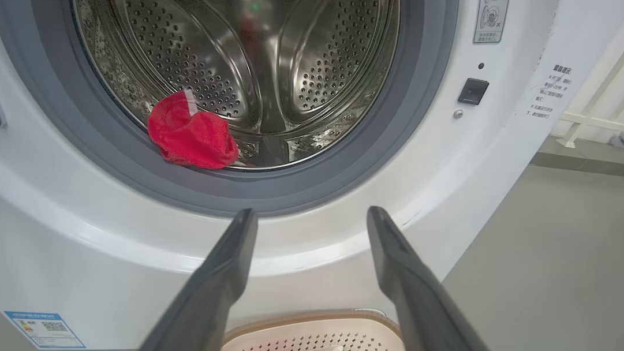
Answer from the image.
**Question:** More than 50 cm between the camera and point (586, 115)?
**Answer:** Yes

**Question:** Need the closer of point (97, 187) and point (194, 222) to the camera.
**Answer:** point (97, 187)

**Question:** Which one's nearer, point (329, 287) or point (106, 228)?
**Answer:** point (106, 228)

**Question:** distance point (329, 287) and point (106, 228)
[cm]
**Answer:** 28.2

